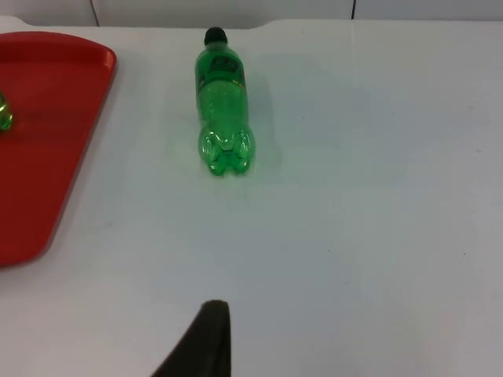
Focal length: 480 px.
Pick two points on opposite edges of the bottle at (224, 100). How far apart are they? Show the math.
True span ≈ 5.8 cm
Opposite edges: (196, 102), (246, 100)
Span in the image = √((246 − 196)² + (102 − 100)²) = 50 px
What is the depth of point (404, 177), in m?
0.516
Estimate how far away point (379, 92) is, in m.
0.609
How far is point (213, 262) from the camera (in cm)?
45.4
